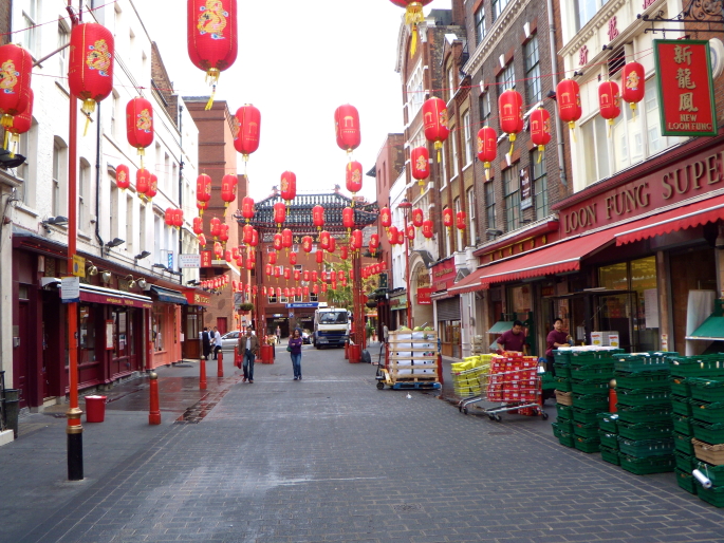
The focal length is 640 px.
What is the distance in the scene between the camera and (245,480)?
737 cm

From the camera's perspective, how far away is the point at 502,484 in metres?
6.95

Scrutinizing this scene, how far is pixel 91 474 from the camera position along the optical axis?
778 centimetres

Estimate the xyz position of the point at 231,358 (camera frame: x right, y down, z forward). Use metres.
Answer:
(-7.50, 5.03, 36.64)

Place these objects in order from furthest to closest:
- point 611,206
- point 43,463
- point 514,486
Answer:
point 611,206, point 43,463, point 514,486

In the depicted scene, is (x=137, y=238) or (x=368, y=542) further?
(x=137, y=238)

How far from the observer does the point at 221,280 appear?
40.3 metres

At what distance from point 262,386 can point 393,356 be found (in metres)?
4.68

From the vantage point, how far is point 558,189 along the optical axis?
17.1 metres

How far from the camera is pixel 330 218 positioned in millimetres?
36063

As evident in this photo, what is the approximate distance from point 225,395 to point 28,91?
361 inches

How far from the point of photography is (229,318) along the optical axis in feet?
179

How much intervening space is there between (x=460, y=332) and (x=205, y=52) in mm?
20104

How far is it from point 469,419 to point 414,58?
25.7m

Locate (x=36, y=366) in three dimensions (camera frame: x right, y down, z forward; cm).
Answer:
(-680, 198, 1326)

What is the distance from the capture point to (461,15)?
98.1ft

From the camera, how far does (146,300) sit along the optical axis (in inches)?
767

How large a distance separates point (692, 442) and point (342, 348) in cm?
4309

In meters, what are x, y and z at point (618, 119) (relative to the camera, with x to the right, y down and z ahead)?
(5.71, -3.37, 14.17)

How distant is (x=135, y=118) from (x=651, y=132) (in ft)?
34.6

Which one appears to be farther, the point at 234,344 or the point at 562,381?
the point at 234,344

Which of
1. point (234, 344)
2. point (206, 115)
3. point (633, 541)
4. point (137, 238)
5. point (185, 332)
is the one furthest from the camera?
point (206, 115)

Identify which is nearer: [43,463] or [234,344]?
[43,463]
